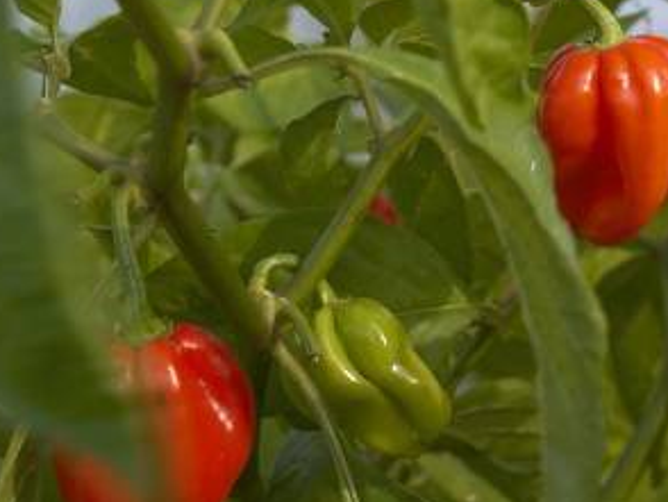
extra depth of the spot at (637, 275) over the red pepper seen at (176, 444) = 25.1 centimeters
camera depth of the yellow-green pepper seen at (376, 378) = 60.6 centimeters
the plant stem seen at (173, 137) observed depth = 55.1 centimeters
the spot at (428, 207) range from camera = 71.9 centimeters
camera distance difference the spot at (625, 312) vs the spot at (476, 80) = 31.7 centimeters
